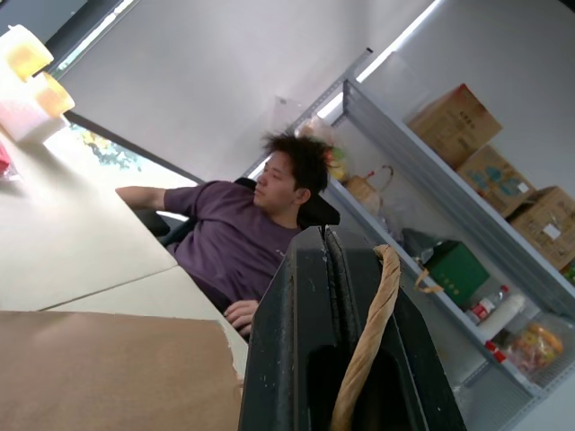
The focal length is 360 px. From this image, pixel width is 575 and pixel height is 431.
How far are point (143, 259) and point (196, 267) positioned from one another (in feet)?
1.31

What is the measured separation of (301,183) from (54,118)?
61.9 cm

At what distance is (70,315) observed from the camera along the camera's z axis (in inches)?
12.45

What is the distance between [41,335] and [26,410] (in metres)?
0.07

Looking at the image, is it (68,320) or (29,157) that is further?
(29,157)

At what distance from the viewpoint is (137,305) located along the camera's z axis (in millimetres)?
462

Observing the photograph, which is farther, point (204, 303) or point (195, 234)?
point (195, 234)

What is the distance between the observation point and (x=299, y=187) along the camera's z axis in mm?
1015

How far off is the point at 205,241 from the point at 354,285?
97.1 cm

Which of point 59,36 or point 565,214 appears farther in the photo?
point 565,214

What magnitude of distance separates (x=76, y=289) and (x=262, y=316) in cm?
40.3

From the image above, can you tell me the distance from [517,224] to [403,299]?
1.65 m

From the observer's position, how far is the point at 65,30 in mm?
839

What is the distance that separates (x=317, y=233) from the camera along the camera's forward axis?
0.08m

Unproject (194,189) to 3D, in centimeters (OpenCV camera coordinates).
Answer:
(-28.5, -7.7, 110.4)

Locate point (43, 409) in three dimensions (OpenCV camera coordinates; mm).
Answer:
(-158, 128, 228)

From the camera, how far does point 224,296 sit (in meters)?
0.93

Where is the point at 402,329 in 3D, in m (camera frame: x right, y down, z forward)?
(0.020, 0.020, 0.060)

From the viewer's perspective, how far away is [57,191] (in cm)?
51.6

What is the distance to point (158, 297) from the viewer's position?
0.52 meters

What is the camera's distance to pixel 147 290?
515mm

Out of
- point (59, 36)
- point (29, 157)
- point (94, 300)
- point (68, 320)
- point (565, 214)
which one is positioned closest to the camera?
point (68, 320)

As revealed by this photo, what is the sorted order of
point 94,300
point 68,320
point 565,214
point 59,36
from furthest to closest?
point 565,214 → point 59,36 → point 94,300 → point 68,320
